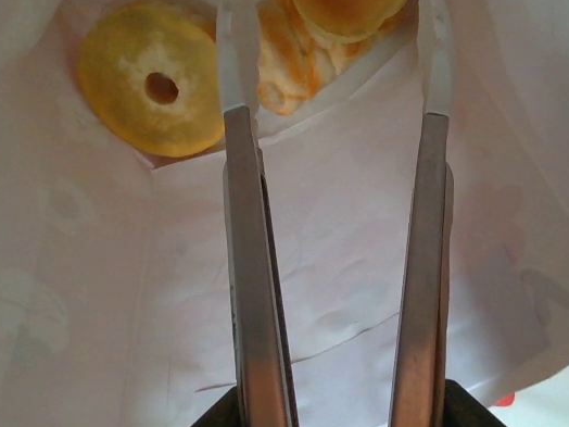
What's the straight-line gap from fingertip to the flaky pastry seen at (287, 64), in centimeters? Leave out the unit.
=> 19.7
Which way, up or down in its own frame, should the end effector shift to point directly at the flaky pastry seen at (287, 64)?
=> up
